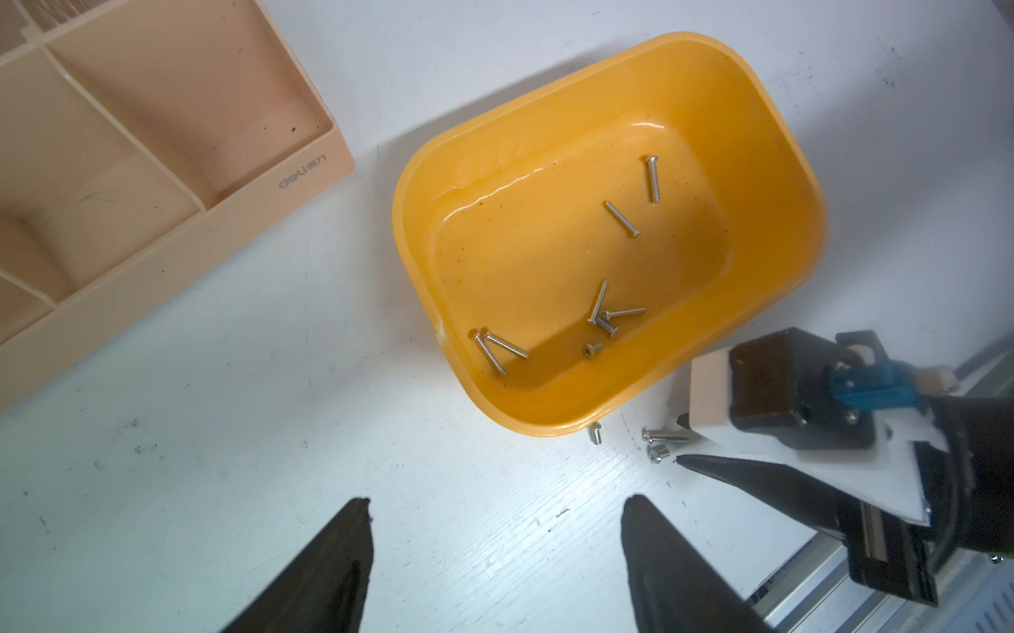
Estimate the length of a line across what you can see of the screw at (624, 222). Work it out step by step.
Physical span ≈ 3.3 cm
Endpoints: (604, 202), (637, 235)
Span in the image = √((637 - 604)² + (235 - 202)²) = 47 px
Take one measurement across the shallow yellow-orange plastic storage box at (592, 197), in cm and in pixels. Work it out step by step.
Physical span ≈ 16.4 cm
Endpoints: (533, 92), (684, 361)
Span in the image = √((684 - 533)² + (361 - 92)²) = 308 px
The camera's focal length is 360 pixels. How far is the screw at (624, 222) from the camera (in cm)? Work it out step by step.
Depth = focal length × physical span / span in the image = 360 × 3.3 / 47 = 25.3 cm
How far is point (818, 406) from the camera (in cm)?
11.9
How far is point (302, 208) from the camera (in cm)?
24.0
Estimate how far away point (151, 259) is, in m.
0.186
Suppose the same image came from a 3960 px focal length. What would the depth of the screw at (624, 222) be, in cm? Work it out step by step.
Depth = focal length × physical span / span in the image = 3960 × 3.3 / 47 = 278.0 cm
